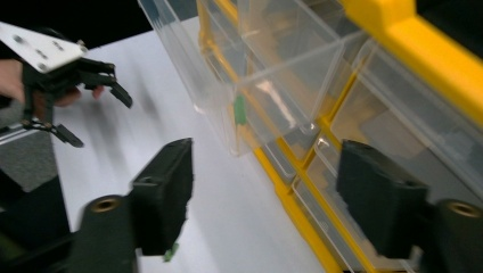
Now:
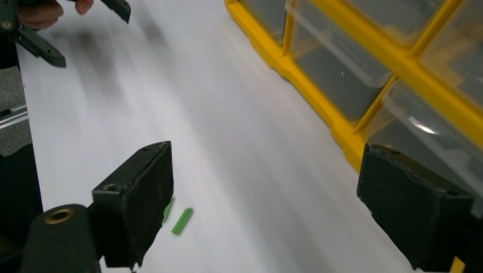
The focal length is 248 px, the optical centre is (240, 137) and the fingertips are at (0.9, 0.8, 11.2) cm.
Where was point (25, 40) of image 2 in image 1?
[58, 133]
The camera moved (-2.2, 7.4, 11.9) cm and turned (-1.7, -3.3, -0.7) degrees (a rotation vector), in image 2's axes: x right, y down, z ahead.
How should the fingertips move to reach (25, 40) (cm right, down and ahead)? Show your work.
In image 1: (58, 133)
Lens distortion: small
With the camera's turn undone = (58, 133) rotated by (1.7, 3.3, 0.7) degrees = (79, 124)
Parallax in y = 124 - 40 = 84 px
Pixels from centre = 124 - 137 = -13 px
Depth = (focal length × move down - pixels from centre × move ahead) / parallax = (248 × 7.4 - (-13) × 11.9) / 84 = (1835.2 - (-154.7)) / 84 = 1989.9 / 84 = 23.7 cm
Right of the camera ≈ -20.7 cm
Down from the camera ≈ -9.4 cm
Offset = (right, down, depth) - fingertips = (-20.7, -9.4, 23.7) - (0.9, 0.8, 11.2) = (-21.6, -10.2, 12.5) cm
Would the fingertips close on that exact spot? no
